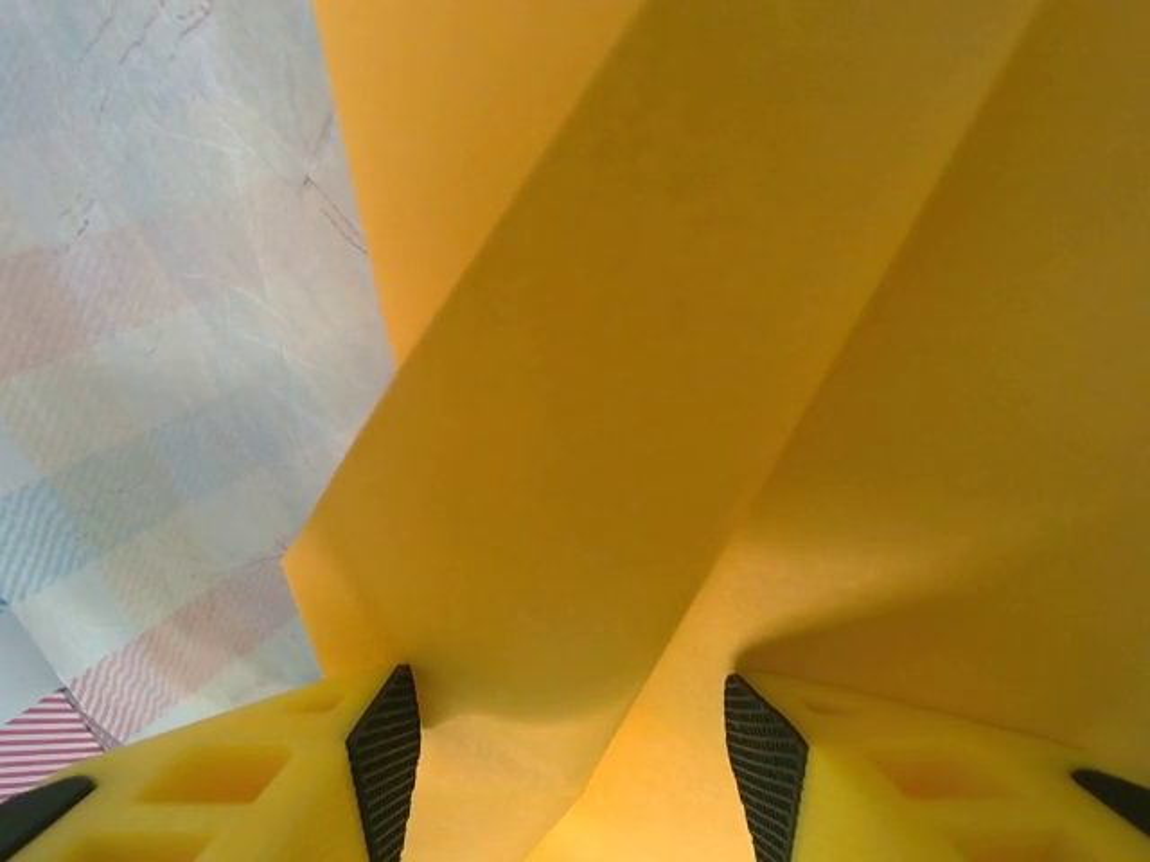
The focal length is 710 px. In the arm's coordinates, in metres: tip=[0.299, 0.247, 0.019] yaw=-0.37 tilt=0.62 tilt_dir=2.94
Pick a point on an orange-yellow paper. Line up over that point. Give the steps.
Orange-yellow paper: pixel (787, 270)
Where the gripper would land: (577, 699)
Offset right in the image ≈ 0.017 m
Offset up in the image ≈ 0.059 m
Image right, in the arm's axes = (cos(yaw), sin(yaw)) = (cos(-0.37), sin(-0.37)) = (0.932, -0.362)
Image up, in the arm's axes = (-sin(yaw), cos(yaw)) = (0.362, 0.932)
Move = offset right × image right + offset up × image up = 0.017 × (0.932, -0.362) + 0.059 × (0.362, 0.932) = (0.037, 0.049) m
Target = tip + move = (0.299, 0.247) + (0.037, 0.049) = (0.336, 0.296) m
Distance to move = √(0.037² + 0.049²) = 0.061 m
Already lined up (within 0.02 m)? 0.061 ≥ 0.02, so no
